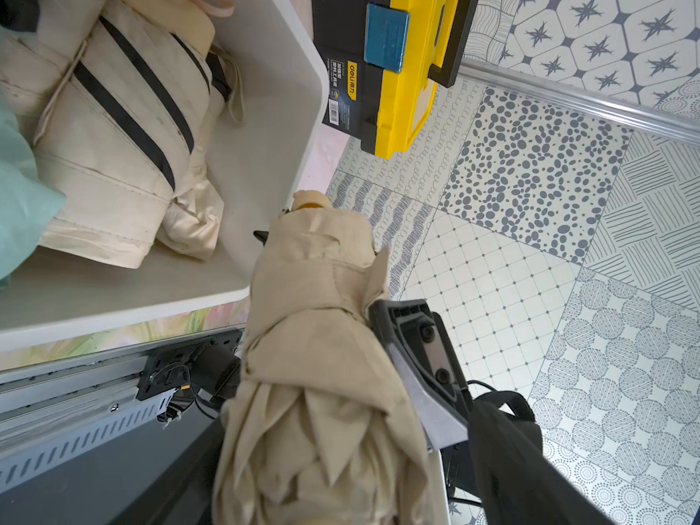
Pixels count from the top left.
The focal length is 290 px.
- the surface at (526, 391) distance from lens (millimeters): 649
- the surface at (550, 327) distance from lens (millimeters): 648
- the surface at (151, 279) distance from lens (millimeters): 219
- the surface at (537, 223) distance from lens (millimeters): 675
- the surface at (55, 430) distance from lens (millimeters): 330
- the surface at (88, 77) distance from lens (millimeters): 158
